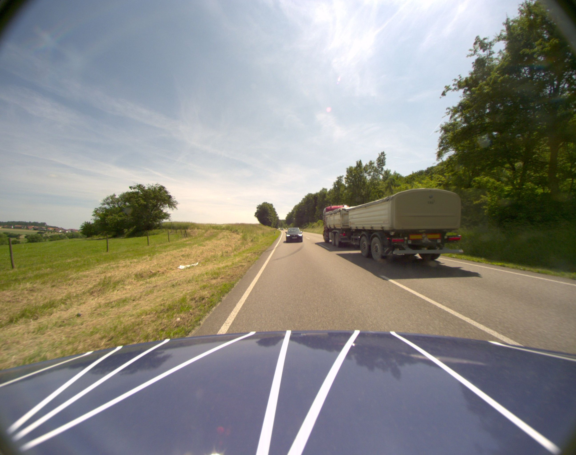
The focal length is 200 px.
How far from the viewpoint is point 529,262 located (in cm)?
856

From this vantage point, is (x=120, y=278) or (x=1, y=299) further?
(x=120, y=278)

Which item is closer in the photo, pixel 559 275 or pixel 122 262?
pixel 559 275

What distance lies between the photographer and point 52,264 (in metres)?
11.0

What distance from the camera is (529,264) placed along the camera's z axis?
8515mm

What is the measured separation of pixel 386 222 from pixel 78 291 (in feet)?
36.2

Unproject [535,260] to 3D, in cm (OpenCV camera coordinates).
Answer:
(1025, 130, 843)

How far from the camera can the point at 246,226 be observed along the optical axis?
126 ft

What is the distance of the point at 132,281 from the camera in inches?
316

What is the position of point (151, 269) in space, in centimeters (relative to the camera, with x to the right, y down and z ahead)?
(-668, 192, 978)

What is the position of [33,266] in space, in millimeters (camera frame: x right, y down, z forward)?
(-13032, 1894, 10316)

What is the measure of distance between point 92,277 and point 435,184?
102 feet

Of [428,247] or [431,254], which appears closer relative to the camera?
[431,254]

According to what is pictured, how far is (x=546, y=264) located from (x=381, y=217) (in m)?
7.09

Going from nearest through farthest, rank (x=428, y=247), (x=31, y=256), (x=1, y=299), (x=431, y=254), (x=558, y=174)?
1. (x=431, y=254)
2. (x=428, y=247)
3. (x=1, y=299)
4. (x=558, y=174)
5. (x=31, y=256)

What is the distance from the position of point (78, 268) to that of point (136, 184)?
36.3m

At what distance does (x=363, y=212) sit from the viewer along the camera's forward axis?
9.52m

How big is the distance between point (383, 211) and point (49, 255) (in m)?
23.4

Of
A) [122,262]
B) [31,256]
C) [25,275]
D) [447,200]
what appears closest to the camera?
[447,200]

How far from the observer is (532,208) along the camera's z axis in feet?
15.5

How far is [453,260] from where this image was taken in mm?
6551

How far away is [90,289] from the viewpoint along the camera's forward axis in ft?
23.5

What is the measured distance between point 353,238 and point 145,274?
10.8 meters
